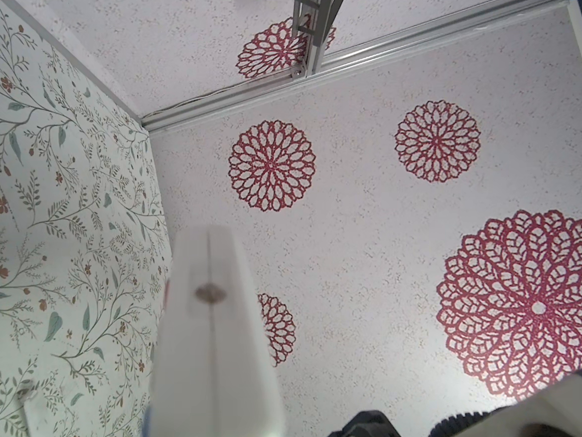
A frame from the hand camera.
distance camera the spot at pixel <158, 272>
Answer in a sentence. The picture puts the spot at pixel <158, 272> at a depth of 25 in.
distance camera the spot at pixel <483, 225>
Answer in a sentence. The picture puts the spot at pixel <483, 225> at a depth of 33 in.
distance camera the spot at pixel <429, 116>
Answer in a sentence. The picture puts the spot at pixel <429, 116> at a depth of 34 in.
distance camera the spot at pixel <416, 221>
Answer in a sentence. The picture puts the spot at pixel <416, 221> at a depth of 33 in.
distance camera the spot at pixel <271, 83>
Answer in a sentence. The picture puts the spot at pixel <271, 83> at a depth of 32 in.
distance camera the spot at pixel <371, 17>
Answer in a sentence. The picture puts the spot at pixel <371, 17> at a depth of 29 in.
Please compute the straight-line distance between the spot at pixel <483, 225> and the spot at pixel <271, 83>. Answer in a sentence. Measured in 3D, the distance from the spot at pixel <483, 225> to the spot at pixel <271, 83> is 22 in.
